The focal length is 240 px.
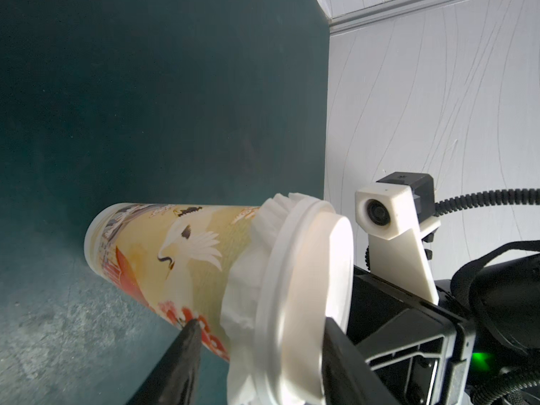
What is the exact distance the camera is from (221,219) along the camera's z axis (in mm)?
118

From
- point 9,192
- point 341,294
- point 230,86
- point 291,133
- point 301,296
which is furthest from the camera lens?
point 291,133

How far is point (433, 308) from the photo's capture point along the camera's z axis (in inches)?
5.83

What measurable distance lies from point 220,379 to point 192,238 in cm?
29.9

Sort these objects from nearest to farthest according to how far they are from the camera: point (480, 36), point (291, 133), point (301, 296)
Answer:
1. point (301, 296)
2. point (291, 133)
3. point (480, 36)

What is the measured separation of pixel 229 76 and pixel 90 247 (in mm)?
237

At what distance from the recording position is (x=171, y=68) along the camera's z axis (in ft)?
0.74

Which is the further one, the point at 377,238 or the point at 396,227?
the point at 377,238

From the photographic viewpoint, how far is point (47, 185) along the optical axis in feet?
0.49

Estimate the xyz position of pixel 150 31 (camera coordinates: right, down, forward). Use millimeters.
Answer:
(-105, -140, 204)

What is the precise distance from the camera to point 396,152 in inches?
25.50

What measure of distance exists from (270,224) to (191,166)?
0.614 feet

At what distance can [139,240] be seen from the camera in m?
0.14

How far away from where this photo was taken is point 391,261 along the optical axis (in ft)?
0.54

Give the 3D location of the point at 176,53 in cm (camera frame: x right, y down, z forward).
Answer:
(-9.2, -13.6, 22.9)

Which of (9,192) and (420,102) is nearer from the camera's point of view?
(9,192)

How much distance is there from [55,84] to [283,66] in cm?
35.3

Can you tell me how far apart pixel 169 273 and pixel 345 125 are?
2.240 feet

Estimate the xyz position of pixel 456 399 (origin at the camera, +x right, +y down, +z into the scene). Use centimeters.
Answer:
(10.6, 10.5, 14.2)

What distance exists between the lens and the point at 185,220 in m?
0.13

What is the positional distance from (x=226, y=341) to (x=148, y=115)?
7.54 inches

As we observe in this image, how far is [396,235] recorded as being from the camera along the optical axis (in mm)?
146
